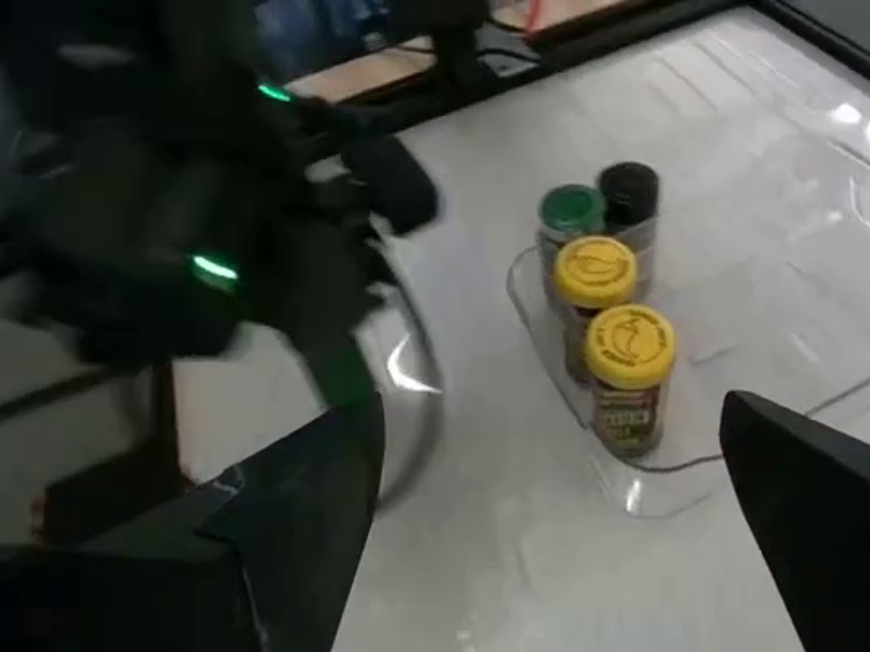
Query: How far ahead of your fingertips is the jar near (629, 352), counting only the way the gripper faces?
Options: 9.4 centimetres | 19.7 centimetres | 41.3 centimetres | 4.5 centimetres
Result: 19.7 centimetres
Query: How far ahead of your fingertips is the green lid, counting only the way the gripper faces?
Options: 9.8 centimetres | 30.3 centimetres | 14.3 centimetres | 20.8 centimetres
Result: 30.3 centimetres
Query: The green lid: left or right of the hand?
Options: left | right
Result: right
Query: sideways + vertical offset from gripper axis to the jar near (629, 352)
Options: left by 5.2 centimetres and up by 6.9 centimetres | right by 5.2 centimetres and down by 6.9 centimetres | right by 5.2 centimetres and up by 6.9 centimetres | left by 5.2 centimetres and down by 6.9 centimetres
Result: right by 5.2 centimetres and down by 6.9 centimetres
